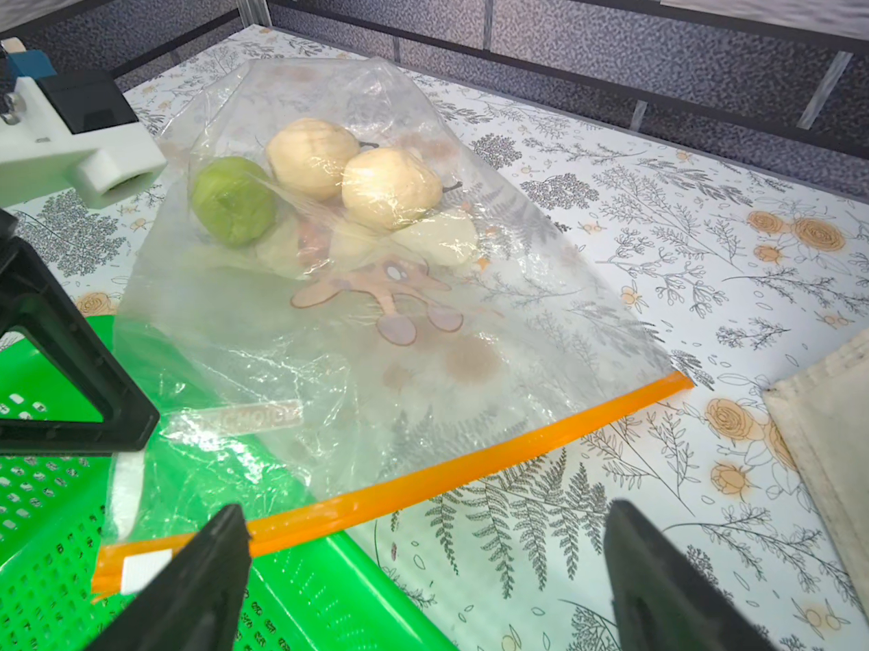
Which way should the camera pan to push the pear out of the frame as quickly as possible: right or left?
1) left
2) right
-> 2)
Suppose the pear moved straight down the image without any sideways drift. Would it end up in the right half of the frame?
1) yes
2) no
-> 2)
